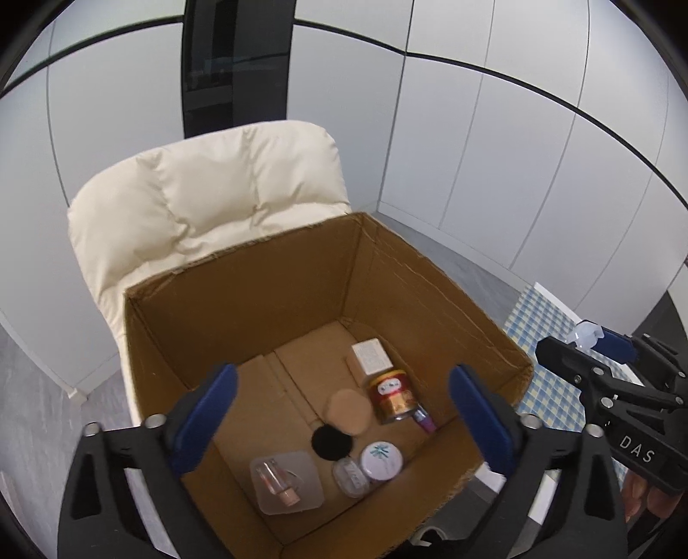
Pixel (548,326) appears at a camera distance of 46 cm.
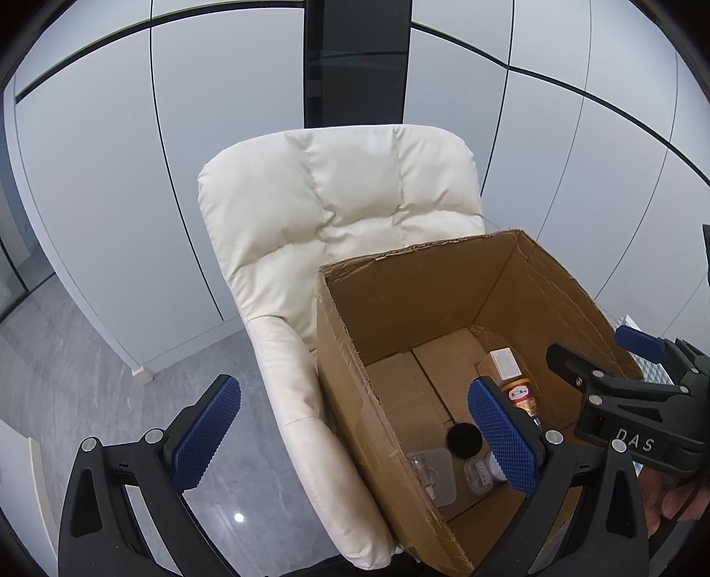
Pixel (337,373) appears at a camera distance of 23 cm.
